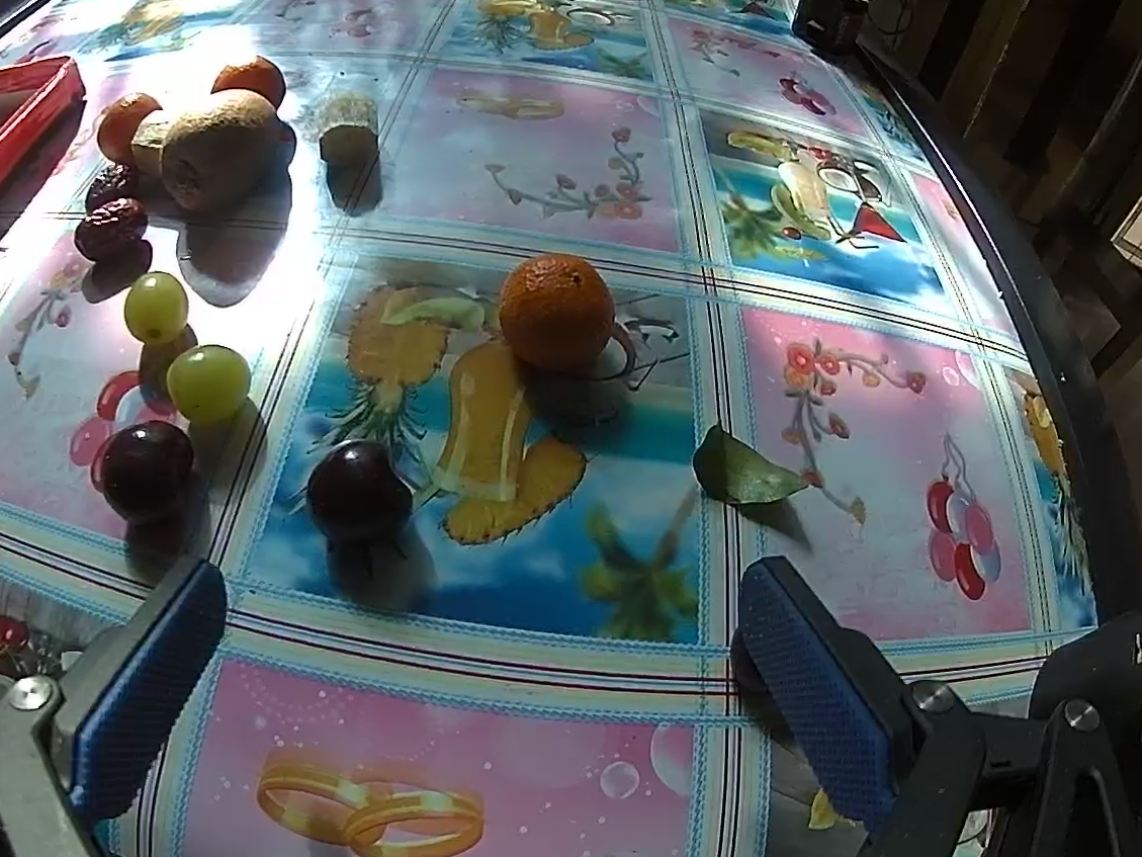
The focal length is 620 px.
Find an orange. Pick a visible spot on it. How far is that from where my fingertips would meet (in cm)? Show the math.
Where the fingertips would meet: at (484, 560), depth ≈ 12.9 cm
Orange: at (556, 309), depth ≈ 18.1 cm
Ahead = object depth - fingertip depth = 18.1 - 12.9 = 5.2 cm
Right of the fingertips ≈ 2.2 cm
Down from the fingertips ≈ -6.0 cm
Total distance = √(ahead² + right² + down²) = √(5.2² + 2.2² + (-6.0)²) = 8.2 cm
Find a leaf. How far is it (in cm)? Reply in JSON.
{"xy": [730, 468], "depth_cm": 18.2}
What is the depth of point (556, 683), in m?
0.145
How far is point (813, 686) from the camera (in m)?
0.078
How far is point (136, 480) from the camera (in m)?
0.148
